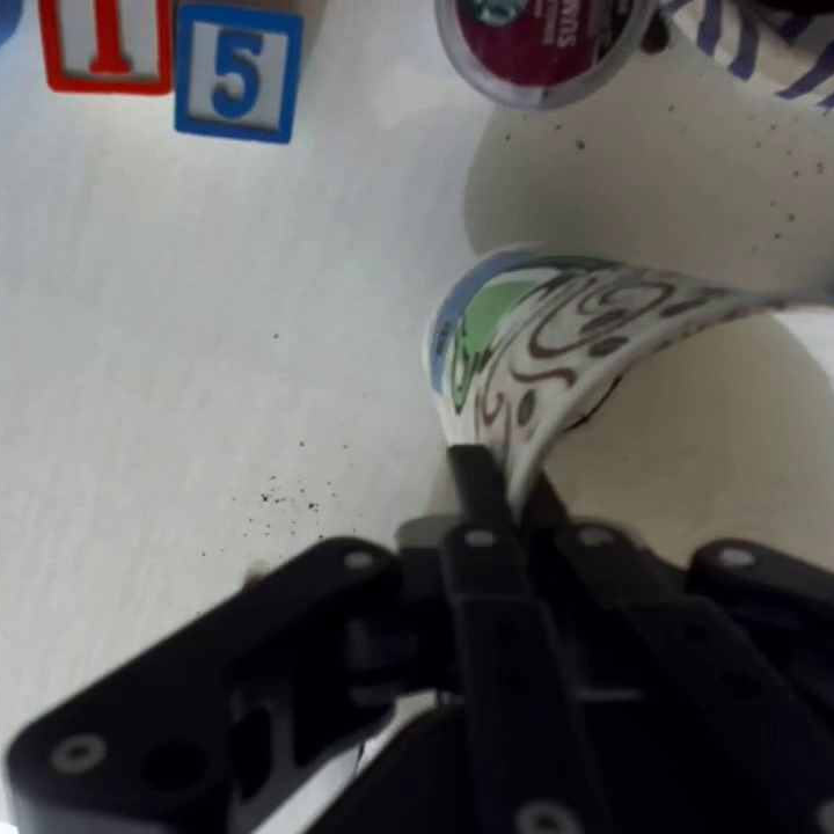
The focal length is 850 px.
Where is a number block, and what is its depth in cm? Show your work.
Location: (235, 42)
Endpoints: (177, 67), (298, 78)
Span in pixels = √((298 − 177)² + (78 − 67)²) = 121 px
True span ≈ 2.9 cm
Depth = focal length × true span / span in pixels = 850 × 2.9 / 121 = 20.4 cm
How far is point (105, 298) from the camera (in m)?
0.26
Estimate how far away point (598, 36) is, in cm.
19.9
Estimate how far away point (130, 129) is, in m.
0.24
